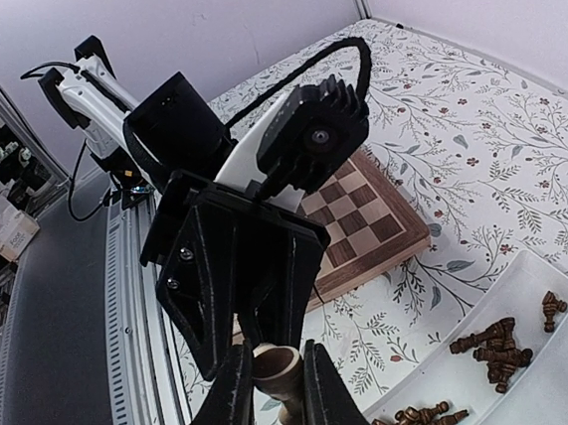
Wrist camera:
gripper-frame offset to the white tray seen at <458, 380> (metres)?

Right 0.171 m, down 0.184 m and forward 0.083 m

Quick check: fingertips to the small chessman seen at <553, 305>, along the approach axis, how far (metres)?

Approximately 0.100 m

State whether the small chessman seen at <553, 305> appears left or right of the gripper.

Right

